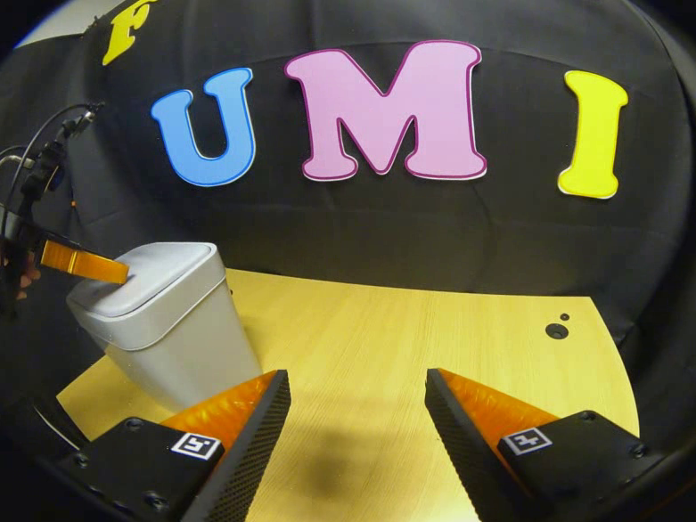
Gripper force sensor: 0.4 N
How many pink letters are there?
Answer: One
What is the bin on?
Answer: The wooden table
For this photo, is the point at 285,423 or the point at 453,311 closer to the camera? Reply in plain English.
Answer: I'd say the point at 285,423.
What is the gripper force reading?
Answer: 0.4 N
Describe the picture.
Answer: A gripper with two black and orange fingers faces a light wooden table with a grey lidded bin on it, in front of a black cloth with colourful letters.
